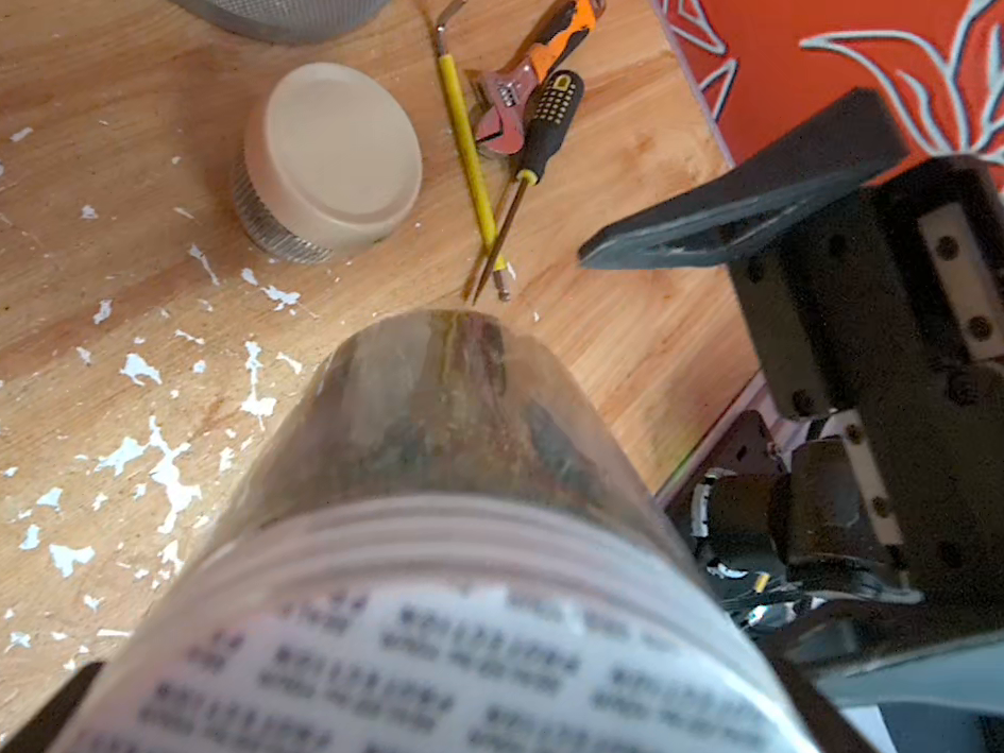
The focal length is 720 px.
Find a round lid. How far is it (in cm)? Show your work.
Location: (336, 164)
Endpoints: (271, 95), (399, 222)
Apparent size = sqrt((399 - 271)**2 + (222 - 95)**2) = 180 px
Physical size ~ 7.7 cm
Depth = focal length * physical size / apparent size = 720 * 7.7 / 180 = 30.8 cm
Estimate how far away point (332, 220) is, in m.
0.316
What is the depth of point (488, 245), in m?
0.467
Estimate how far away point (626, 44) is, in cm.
61.1
